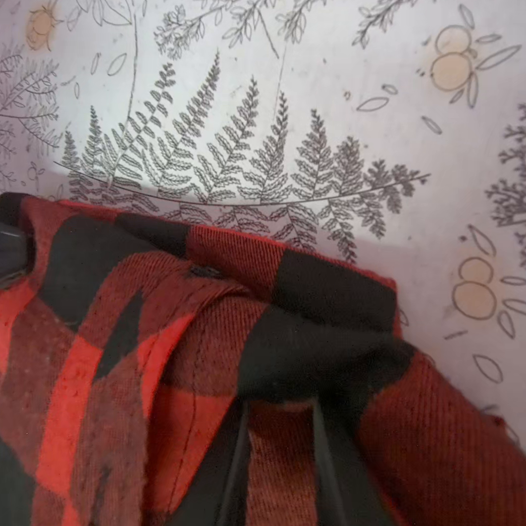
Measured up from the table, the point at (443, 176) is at 0.000 m.
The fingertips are 0.024 m off the table.
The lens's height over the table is 0.108 m.
